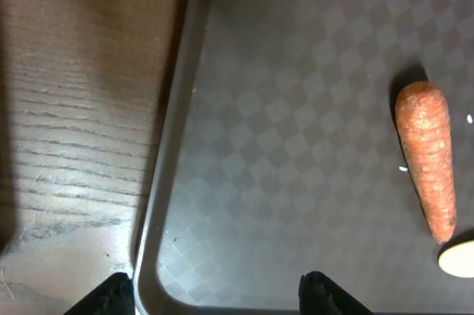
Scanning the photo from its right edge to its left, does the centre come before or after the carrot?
after
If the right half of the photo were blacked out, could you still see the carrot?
no
